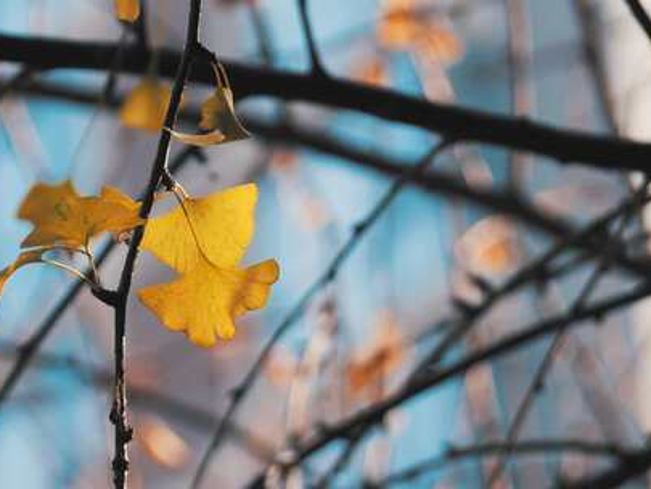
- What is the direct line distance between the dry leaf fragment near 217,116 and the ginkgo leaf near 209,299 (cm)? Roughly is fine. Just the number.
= 9
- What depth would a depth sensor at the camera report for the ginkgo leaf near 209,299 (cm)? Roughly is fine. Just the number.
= 68
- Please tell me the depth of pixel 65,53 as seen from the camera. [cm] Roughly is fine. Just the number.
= 87
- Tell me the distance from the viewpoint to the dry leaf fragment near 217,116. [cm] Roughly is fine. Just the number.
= 63
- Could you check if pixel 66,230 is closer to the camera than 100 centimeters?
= Yes.
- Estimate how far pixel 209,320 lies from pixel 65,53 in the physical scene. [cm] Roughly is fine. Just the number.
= 24
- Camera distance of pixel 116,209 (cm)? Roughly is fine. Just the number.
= 63
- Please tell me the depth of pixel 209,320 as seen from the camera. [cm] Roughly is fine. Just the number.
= 68
